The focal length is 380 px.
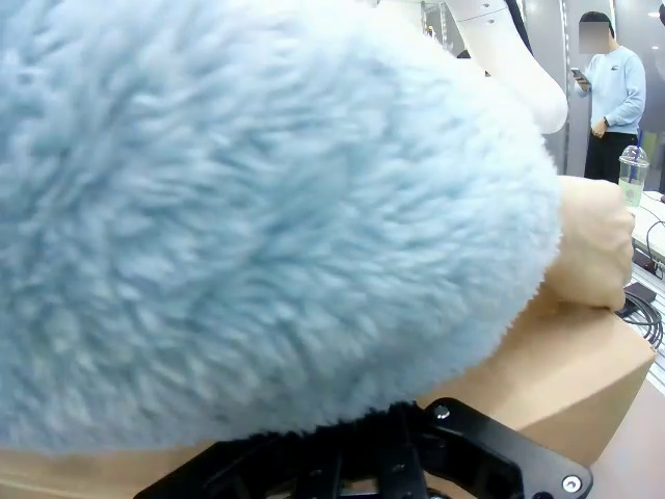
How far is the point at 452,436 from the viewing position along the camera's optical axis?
8.8cm

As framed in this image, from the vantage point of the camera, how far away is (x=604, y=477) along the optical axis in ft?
0.57

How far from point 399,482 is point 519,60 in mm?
683

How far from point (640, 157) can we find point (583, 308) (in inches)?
34.60

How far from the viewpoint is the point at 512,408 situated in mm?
139

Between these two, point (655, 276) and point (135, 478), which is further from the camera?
point (655, 276)

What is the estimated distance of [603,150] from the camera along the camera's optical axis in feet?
6.06

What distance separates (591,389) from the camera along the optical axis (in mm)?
139

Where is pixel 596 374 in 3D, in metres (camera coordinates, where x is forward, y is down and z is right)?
(0.145, 0.059, 0.131)

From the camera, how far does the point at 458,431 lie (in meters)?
0.09

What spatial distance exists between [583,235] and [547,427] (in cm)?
9.5

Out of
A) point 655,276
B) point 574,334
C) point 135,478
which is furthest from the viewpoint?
point 655,276

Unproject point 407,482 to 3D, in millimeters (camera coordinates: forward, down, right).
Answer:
(71, 50, 17)

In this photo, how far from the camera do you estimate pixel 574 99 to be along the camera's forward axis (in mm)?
2756

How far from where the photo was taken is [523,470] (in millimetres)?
73

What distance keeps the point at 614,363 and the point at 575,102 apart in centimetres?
367.1

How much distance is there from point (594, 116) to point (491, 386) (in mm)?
2467

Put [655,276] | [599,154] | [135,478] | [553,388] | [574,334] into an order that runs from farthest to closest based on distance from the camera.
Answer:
[599,154] → [655,276] → [574,334] → [553,388] → [135,478]

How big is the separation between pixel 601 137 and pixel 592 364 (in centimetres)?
239.9

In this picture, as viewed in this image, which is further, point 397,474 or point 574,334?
point 574,334

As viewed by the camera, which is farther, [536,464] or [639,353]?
[639,353]

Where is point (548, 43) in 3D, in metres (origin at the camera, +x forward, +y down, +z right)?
(2.794, -2.041, 2.105)

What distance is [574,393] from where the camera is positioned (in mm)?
139
